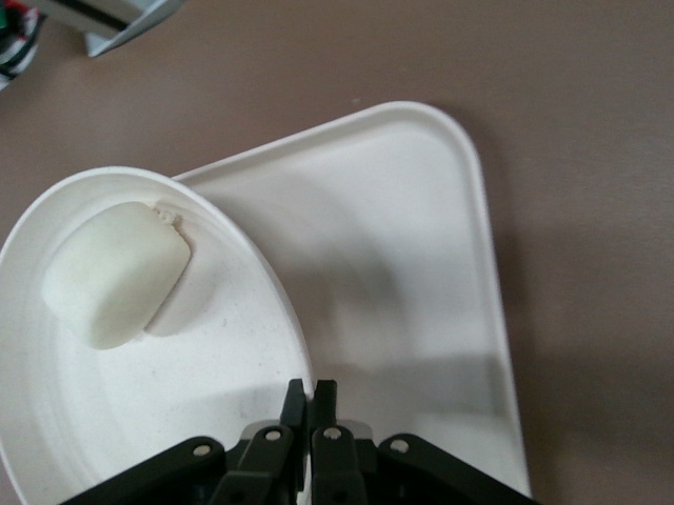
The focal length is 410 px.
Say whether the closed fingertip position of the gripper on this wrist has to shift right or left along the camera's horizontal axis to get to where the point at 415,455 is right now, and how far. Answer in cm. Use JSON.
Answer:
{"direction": "right", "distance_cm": 3.0}

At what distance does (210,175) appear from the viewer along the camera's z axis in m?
0.215

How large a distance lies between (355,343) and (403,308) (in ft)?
0.095

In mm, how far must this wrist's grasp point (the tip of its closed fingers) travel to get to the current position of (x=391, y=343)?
41

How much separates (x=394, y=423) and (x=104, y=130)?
25.7 cm

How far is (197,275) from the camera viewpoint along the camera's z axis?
199mm

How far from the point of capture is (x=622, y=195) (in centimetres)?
13.7

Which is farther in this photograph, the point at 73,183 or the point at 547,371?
the point at 73,183

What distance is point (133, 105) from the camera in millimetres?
256

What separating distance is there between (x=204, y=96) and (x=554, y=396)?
22.2 centimetres

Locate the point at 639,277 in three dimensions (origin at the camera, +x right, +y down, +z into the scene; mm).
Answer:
(101, 8, 136)

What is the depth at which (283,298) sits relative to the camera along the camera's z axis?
0.153 meters

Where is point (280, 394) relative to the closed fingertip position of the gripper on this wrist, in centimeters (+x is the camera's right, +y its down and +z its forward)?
(-1.5, 0.2, 1.6)

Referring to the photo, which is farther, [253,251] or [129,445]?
[129,445]

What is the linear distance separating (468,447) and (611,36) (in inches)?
6.26

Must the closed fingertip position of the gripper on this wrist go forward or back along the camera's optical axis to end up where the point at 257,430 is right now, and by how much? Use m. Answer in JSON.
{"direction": "back", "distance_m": 0.040}

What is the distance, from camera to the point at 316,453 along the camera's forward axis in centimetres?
10.7

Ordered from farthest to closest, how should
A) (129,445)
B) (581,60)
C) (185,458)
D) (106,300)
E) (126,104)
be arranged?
(126,104), (129,445), (106,300), (581,60), (185,458)

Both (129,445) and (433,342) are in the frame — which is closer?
(433,342)

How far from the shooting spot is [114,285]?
180 mm

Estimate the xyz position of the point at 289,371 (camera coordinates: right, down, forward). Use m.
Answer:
(-0.022, 0.051, 0.177)

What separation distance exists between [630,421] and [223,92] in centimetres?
23.2

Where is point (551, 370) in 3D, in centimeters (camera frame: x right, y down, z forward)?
(7.8, 4.3, 14.9)

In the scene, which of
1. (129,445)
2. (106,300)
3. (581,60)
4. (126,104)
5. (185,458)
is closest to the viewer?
(185,458)

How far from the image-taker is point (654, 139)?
13.2 centimetres

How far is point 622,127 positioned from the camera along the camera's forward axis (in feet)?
0.446

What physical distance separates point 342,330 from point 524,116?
0.116 m
